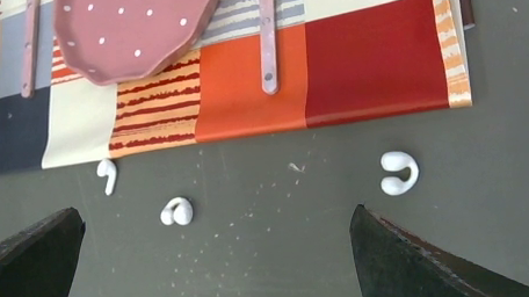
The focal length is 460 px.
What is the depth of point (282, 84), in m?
0.34
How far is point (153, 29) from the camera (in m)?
0.40
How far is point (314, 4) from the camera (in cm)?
34.0
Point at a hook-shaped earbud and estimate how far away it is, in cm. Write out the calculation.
Pixel: (393, 160)
Edge pixels: (400, 152), (400, 194)
Size in the image = 194 - 152 = 42 px
Actual size ≈ 2.7 cm
Distance = focal length · actual size / size in the image = 460 · 2.7 / 42 = 29.6 cm
